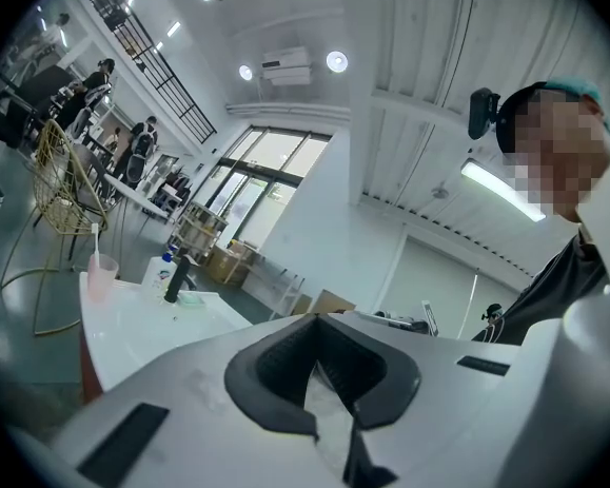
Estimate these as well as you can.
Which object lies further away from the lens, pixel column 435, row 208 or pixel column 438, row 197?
pixel column 435, row 208
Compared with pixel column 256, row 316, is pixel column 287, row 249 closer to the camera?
no
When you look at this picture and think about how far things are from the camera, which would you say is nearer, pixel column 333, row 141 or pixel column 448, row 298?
pixel column 448, row 298
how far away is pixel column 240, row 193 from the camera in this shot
3.88 meters
